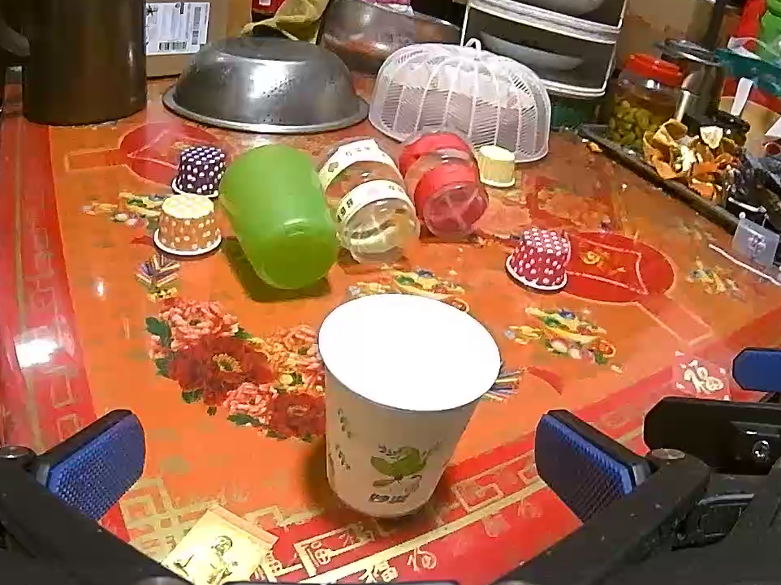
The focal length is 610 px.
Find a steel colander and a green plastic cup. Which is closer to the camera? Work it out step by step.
Steel colander: at (268, 85), depth: about 64.2 cm
Green plastic cup: at (280, 215), depth: about 36.3 cm
Depths: 36.3 < 64.2
Closer: green plastic cup
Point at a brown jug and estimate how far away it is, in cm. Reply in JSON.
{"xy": [88, 10], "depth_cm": 55.9}
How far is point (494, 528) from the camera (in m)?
0.257
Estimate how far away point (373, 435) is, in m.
0.214
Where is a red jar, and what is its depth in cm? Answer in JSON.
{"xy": [442, 185], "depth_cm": 44.9}
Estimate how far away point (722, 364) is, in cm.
38.1
